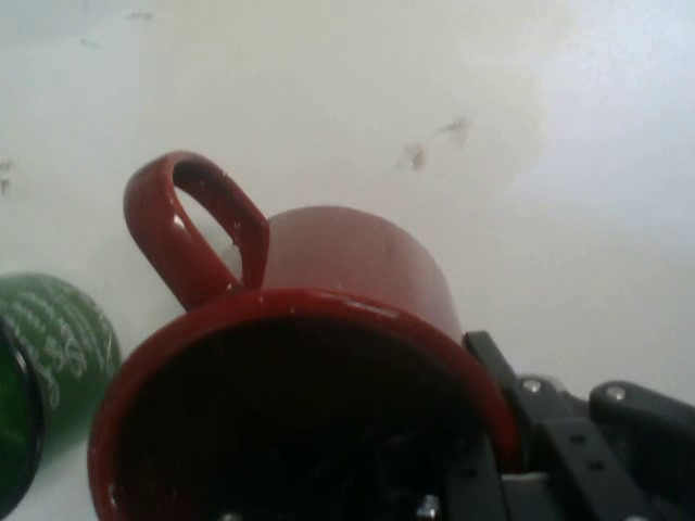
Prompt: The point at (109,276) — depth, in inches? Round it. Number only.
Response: 11

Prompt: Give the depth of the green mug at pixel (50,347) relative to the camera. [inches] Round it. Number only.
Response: 9

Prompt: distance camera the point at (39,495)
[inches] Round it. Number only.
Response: 12

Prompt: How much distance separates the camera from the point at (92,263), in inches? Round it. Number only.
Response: 11

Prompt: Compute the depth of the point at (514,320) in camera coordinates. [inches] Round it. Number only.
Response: 11

